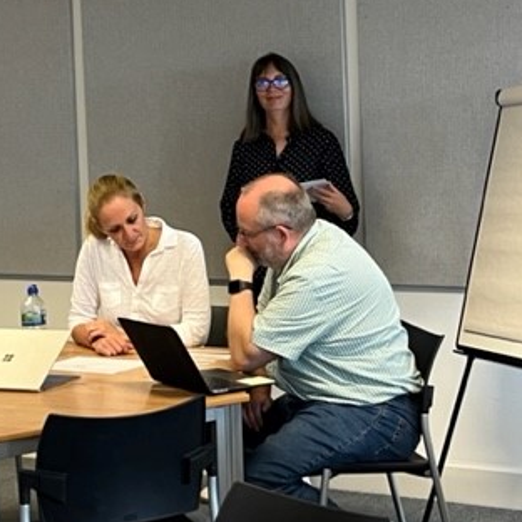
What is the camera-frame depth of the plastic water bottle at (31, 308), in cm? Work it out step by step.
Opposite edges: (33, 283), (33, 328)
Real span across the line of sight ≈ 16.3 cm
Apparent span = 328 - 283 = 45 px
Focal length ≈ 1440 px
Depth = focal length · real span / apparent span = 1440 · 16.3 / 45 = 521.6 cm
